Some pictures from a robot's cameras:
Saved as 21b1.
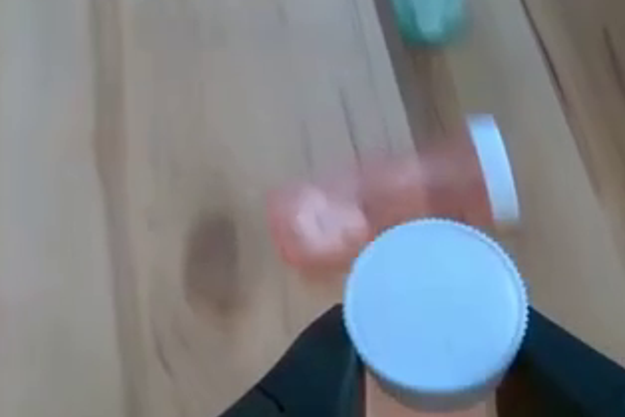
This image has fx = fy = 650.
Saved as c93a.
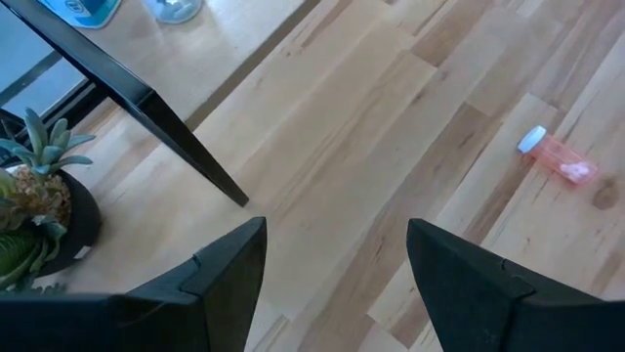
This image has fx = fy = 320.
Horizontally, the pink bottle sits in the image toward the right.
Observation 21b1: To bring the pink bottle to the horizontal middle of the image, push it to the left.
